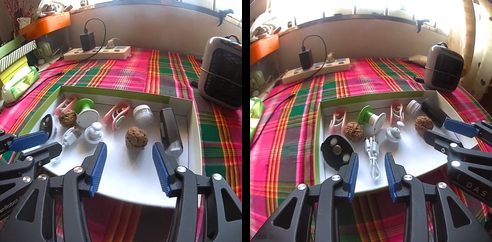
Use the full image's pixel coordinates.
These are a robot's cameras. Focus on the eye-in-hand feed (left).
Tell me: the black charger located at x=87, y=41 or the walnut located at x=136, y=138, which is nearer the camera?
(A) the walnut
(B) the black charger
A
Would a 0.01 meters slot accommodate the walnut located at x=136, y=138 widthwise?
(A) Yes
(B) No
B
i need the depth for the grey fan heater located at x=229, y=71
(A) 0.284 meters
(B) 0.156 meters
B
